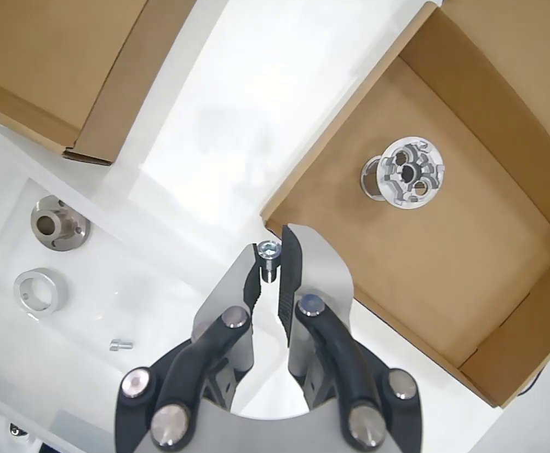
**Question:** Camera distance of pixel x=357, y=427?
**Answer:** about 2 inches

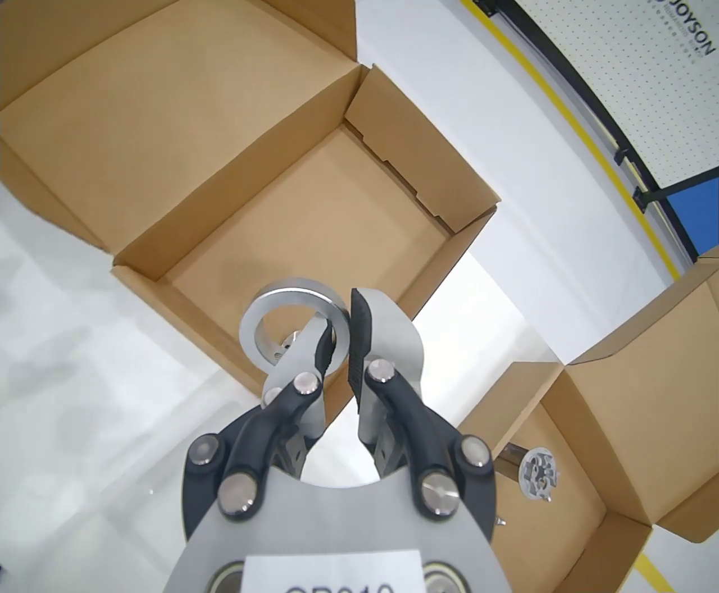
**Question:** Camera distance of pixel x=358, y=482?
**Answer:** about 11 inches

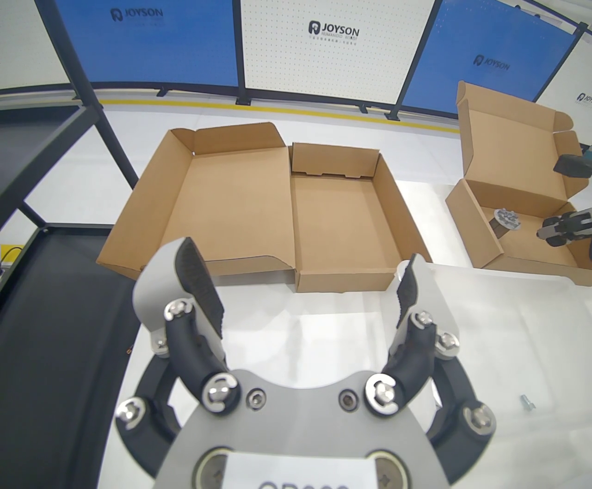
**Question:** Camera distance of pixel x=322, y=379?
**Answer:** about 11 inches

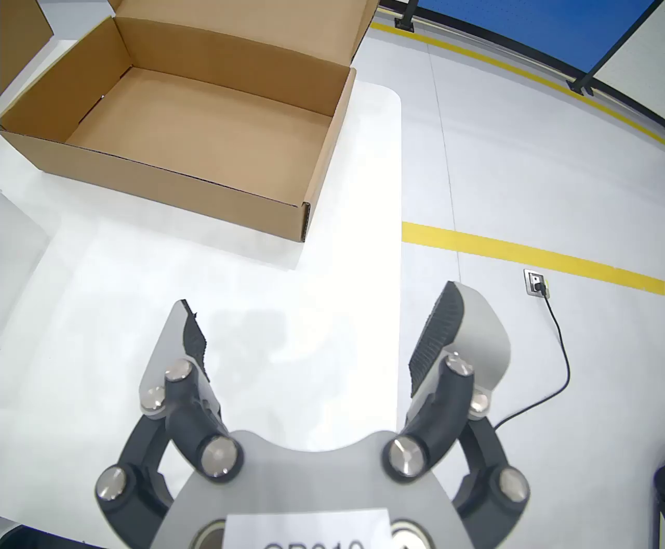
**Question:** Camera distance of pixel x=184, y=139?
**Answer:** about 11 inches

